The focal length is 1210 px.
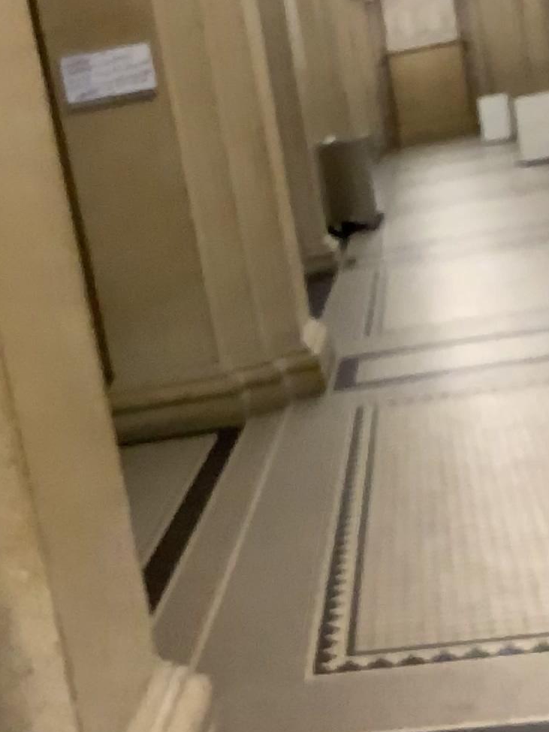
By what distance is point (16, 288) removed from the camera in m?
2.11

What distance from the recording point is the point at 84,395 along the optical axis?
2373mm

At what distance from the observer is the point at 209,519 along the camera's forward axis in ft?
14.3

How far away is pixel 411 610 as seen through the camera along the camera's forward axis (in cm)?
333

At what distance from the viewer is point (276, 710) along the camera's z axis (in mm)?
2894

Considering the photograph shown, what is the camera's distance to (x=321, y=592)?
140 inches

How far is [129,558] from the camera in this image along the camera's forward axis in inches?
104
